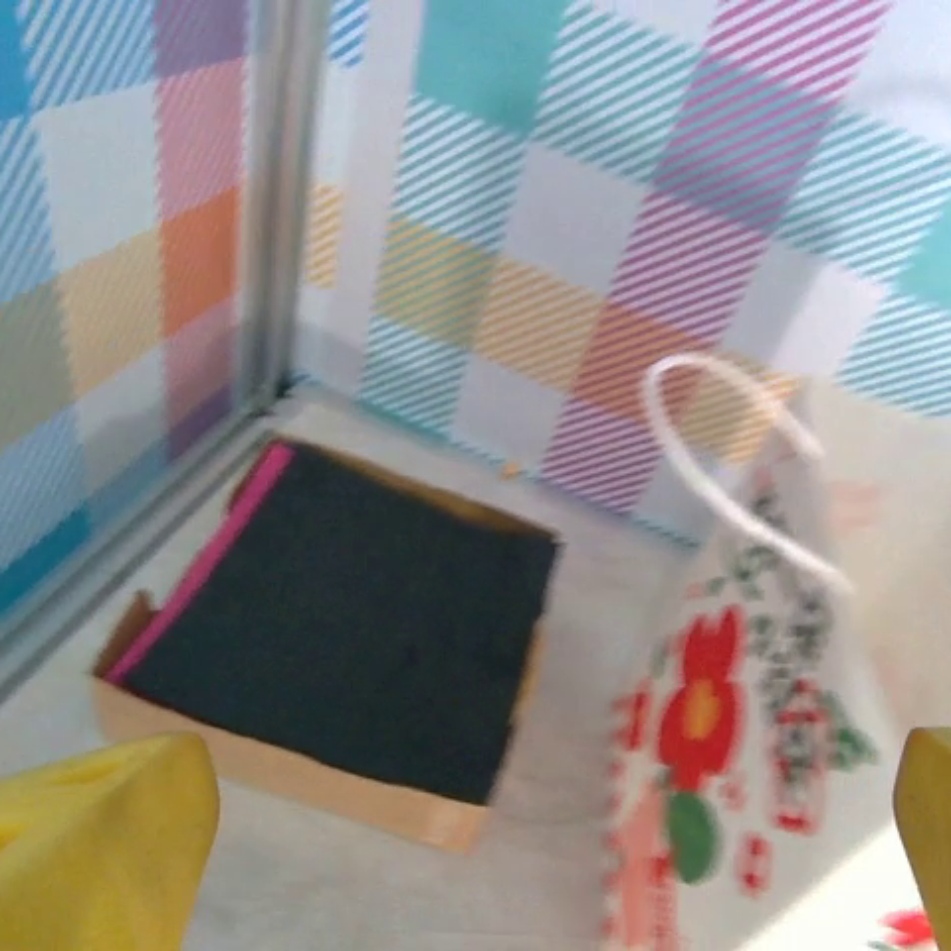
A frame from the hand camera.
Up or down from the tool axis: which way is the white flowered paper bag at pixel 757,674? Down
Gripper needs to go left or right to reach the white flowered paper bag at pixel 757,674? Right
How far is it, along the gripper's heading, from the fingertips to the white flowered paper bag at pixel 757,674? 17.7 centimetres
